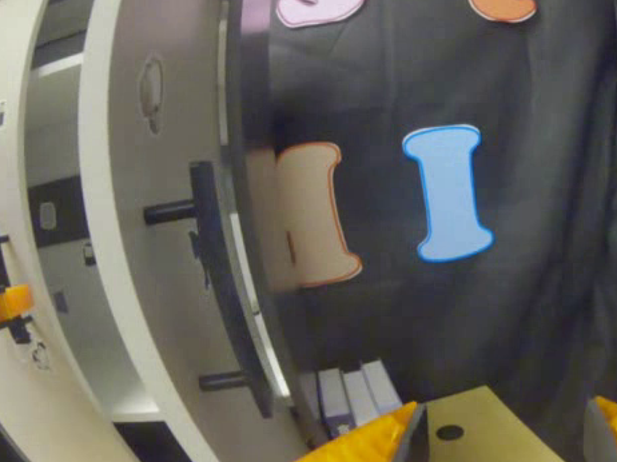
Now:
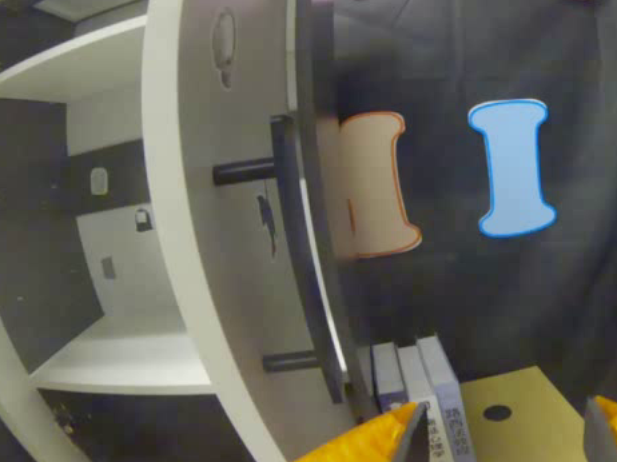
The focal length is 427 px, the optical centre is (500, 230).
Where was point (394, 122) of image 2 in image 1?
[330, 152]
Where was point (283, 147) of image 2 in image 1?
[203, 190]
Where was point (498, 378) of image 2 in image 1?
[448, 399]
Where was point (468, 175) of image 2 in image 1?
[404, 202]
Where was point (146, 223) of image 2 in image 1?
[91, 258]
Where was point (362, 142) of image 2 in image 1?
[300, 173]
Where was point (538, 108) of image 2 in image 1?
[472, 133]
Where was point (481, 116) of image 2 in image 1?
[415, 143]
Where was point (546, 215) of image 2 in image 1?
[484, 238]
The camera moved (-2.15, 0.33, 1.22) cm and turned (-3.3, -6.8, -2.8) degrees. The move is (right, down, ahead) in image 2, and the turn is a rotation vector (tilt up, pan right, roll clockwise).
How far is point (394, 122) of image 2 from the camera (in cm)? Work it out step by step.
Match in image 1: (330, 152)
Lens distortion: too large to triangulate
Depth ≈ 72.2 cm
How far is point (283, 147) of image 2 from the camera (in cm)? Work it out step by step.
Match in image 1: (203, 190)
Lens distortion: too large to triangulate
Depth ≈ 13.8 cm
